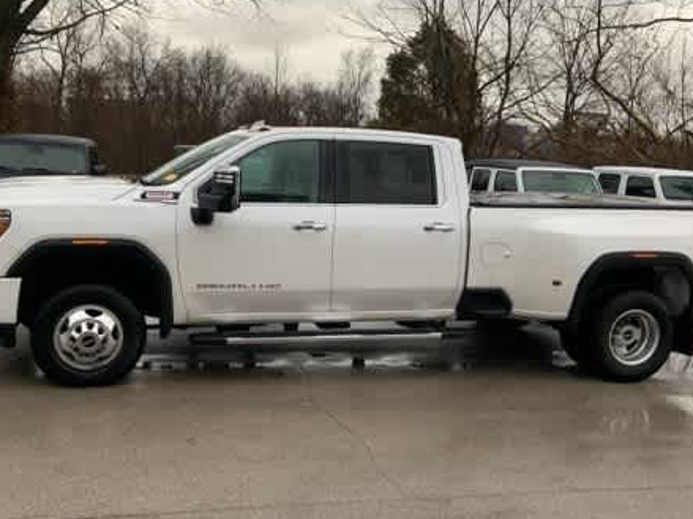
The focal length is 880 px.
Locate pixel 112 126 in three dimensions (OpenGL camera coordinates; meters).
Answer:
(-11.13, 6.32, -41.37)

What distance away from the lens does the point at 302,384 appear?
6.84 meters

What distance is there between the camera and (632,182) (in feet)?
49.2

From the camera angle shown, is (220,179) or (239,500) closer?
(239,500)

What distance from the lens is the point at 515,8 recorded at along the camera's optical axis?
73.4ft

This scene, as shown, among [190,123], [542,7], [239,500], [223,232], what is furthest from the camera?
[190,123]

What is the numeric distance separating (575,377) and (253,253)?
9.87 feet

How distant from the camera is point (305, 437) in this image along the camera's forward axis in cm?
551

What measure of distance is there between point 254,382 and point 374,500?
2497 millimetres

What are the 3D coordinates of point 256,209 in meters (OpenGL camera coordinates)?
(-0.67, 0.37, -6.46)

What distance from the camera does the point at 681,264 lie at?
7.27 metres

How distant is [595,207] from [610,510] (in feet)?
10.6

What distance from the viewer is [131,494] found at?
4454 millimetres

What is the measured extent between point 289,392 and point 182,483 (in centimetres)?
201

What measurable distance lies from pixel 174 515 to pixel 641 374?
453 centimetres

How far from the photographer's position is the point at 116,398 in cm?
616

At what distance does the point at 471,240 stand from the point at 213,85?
42.0 meters

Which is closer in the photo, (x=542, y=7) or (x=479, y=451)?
(x=479, y=451)

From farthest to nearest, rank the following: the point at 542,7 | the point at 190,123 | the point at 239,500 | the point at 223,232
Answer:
the point at 190,123, the point at 542,7, the point at 223,232, the point at 239,500

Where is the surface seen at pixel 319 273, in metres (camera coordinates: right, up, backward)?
(-0.20, -0.11, -6.61)

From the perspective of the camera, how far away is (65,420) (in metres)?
5.62

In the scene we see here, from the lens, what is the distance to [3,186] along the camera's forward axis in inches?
258

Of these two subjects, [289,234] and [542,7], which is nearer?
[289,234]
